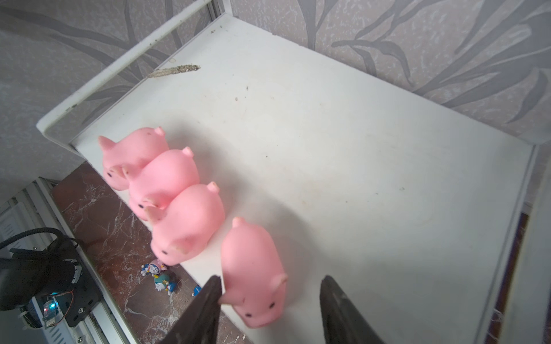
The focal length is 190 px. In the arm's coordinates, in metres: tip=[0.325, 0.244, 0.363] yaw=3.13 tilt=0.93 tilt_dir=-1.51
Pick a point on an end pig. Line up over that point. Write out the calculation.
End pig: pixel (253, 268)
Where the gripper would land: (266, 284)
Error right in the image: about -0.005 m
Error up in the image: about 0.006 m
Image right, in the arm's axes = (cos(yaw), sin(yaw)) = (cos(3.13), sin(3.13)) = (-1.000, 0.012)
Image up, in the arm's axes = (-sin(yaw), cos(yaw)) = (-0.012, -1.000)
Move = error right * image right + error up * image up = -0.005 * (-1.000, 0.012) + 0.006 * (-0.012, -1.000) = (0.005, -0.006) m
Target = tip + move = (0.325, 0.244) + (0.005, -0.006) = (0.330, 0.238) m
Distance to move = sqrt(0.005^2 + (-0.006)^2) = 0.008 m
Lined up before moving (within 0.02 m)? 0.008 < 0.02, so yes
